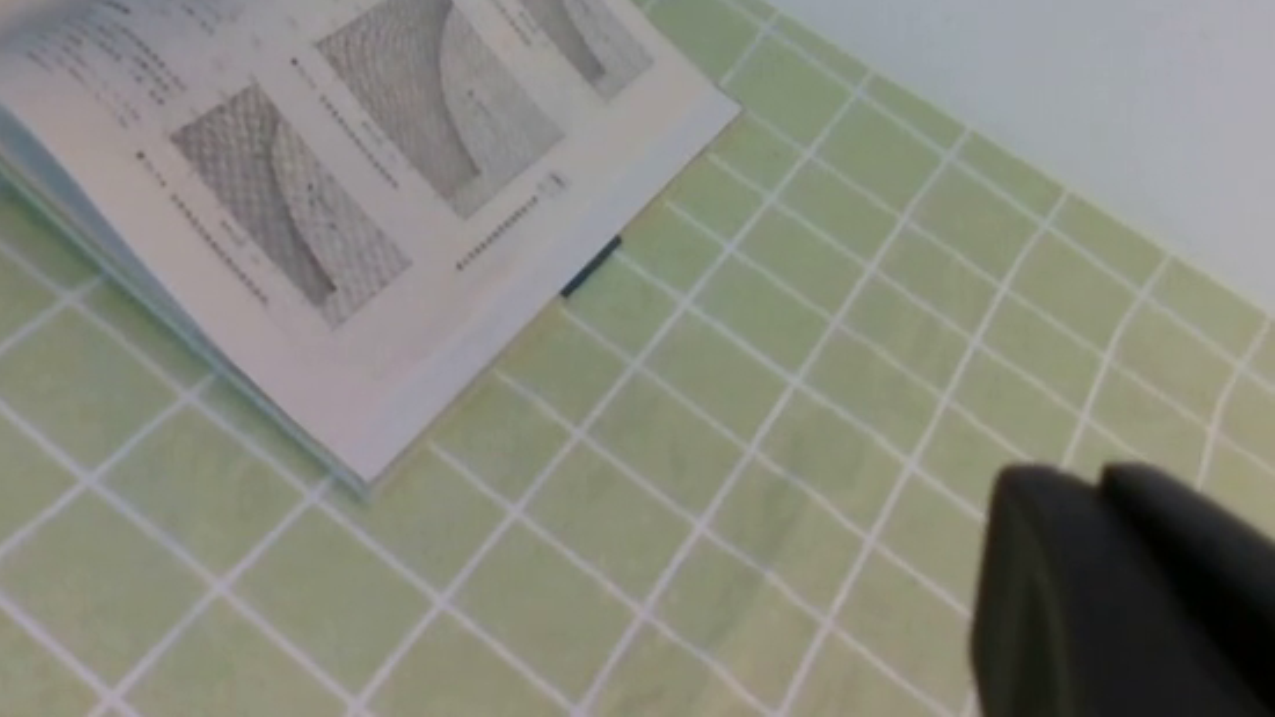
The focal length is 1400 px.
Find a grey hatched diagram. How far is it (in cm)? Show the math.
Location: (258, 165)
Edge pixels: (209, 109), (369, 295)
Size in the image = sqrt((369 - 209)^2 + (295 - 109)^2) = 245 px
Real size ≈ 7.9 cm
Depth = focal length * real size / size in the image = 1400 * 7.9 / 245 = 45.1 cm
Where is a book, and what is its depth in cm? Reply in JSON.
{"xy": [297, 56], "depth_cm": 48.5}
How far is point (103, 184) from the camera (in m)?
0.422
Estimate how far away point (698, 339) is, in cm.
50.2
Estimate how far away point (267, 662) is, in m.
0.371
